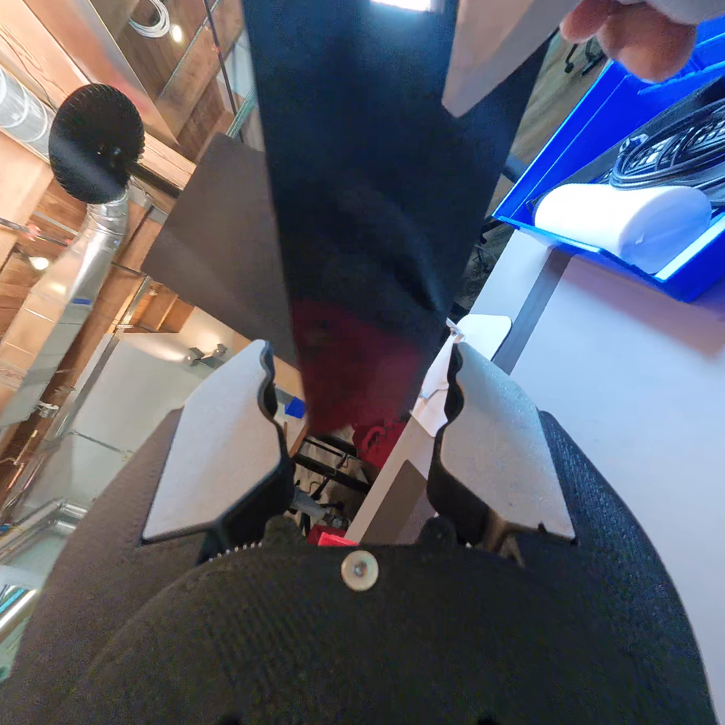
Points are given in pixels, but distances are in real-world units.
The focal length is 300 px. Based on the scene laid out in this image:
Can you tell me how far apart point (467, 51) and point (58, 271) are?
11.538ft

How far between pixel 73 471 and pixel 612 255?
580.7 centimetres

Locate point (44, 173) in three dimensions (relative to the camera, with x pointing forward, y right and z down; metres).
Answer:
(2.215, -2.313, -1.373)

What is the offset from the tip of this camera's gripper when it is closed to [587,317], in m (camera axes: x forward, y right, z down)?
(0.206, 0.260, -0.042)

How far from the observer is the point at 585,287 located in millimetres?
374

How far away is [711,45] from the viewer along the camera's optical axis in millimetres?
290

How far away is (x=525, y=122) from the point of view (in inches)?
126.38

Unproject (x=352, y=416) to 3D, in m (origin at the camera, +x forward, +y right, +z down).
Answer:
(0.172, -0.005, 0.030)

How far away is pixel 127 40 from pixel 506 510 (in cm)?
442.5

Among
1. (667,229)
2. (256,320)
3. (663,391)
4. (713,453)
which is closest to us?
(713,453)

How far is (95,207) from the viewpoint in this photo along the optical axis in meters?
2.382

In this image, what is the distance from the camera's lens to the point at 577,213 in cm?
34.2

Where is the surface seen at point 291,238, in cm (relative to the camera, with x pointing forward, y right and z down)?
(9.6, -2.2, -3.9)

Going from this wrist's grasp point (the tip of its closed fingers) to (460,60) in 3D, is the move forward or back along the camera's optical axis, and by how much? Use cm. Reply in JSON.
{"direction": "back", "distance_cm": 7.5}

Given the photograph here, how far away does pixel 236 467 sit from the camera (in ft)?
0.232

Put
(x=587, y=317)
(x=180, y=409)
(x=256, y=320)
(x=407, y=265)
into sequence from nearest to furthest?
(x=180, y=409)
(x=407, y=265)
(x=587, y=317)
(x=256, y=320)

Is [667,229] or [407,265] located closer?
[407,265]

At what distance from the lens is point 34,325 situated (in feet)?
7.991

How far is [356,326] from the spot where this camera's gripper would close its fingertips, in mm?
16

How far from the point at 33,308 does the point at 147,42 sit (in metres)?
2.695

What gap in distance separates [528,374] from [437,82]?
1.225ft

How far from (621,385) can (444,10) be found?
0.319m

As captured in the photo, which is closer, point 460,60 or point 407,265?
point 460,60

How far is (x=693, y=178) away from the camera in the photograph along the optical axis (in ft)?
0.958

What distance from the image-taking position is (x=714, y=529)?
0.187m

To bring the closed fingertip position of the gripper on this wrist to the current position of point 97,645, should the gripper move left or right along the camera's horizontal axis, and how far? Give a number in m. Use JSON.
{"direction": "left", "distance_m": 0.038}

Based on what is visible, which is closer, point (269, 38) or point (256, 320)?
point (269, 38)
